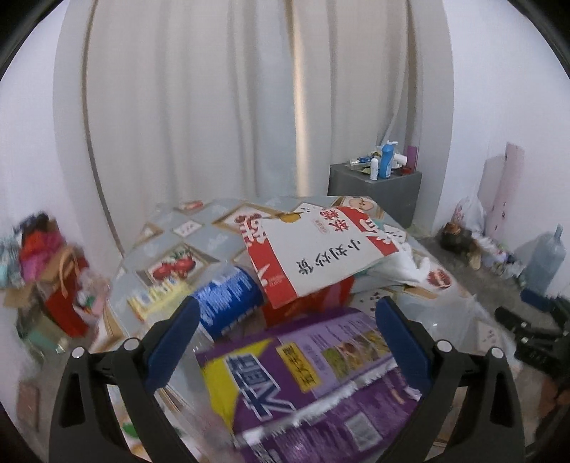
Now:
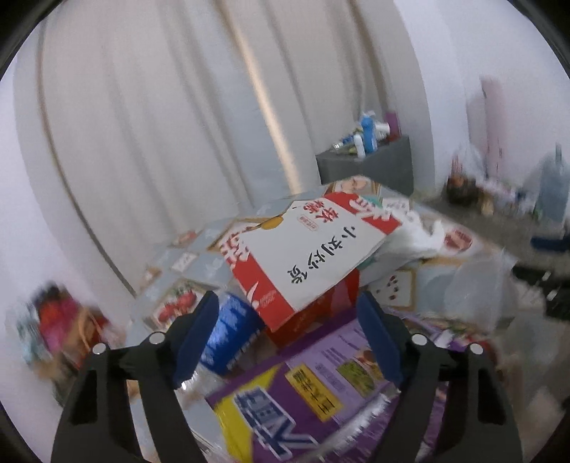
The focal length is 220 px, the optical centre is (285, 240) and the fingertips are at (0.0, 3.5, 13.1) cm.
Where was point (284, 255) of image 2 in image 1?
[296, 248]
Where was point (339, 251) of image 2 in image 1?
[343, 258]
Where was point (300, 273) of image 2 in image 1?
[307, 266]
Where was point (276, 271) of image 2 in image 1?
[287, 259]
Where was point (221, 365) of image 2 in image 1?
[216, 328]
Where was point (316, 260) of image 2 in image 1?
[322, 259]
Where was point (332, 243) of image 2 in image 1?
[339, 249]
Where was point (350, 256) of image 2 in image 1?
[351, 265]
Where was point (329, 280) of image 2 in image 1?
[329, 279]
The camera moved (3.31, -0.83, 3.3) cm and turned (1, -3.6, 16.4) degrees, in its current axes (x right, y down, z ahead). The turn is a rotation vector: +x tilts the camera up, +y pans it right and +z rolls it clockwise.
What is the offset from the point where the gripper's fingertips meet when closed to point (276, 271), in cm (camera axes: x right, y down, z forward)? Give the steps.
Same point in image 1: (287, 259)
Lens distortion: small
With the camera's turn undone = (287, 259) rotated by (-1, 3.6, -16.4) degrees = (307, 260)
Parallax in x = 307 - 276 = 31 px
Pixels from centre = 307 - 285 = 22 px
Depth = (focal length × move right - pixels from centre × move ahead) / parallax = (220 × 3.31 - 22 × 3.3) / 31 = (728.2 - 72.6) / 31 = 655.6 / 31 = 21.1 cm
Right of the camera = (x - centre x) × depth / focal length = (276 - 285) × 21.1 / 220 = -0.9 cm
Down from the camera = (y - centre y) × depth / focal length = (271 - 240) × 21.1 / 220 = 3.0 cm
Offset = (right, down, depth) - fingertips = (-0.9, 3.0, 21.1) - (0.0, 3.5, 13.1) = (-0.9, -0.5, 8.0) cm
Between the fingers? no
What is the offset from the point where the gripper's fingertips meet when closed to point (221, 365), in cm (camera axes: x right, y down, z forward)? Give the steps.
Same point in image 1: (216, 328)
Lens distortion: too large to triangulate
Estimated depth ≈ 18.3 cm
Right of the camera ≈ -6.3 cm
Down from the camera ≈ 12.2 cm
Offset = (right, down, depth) - fingertips = (-6.3, 12.2, 18.3) - (0.0, 3.5, 13.1) = (-6.3, 8.7, 5.2) cm
Between the fingers? no
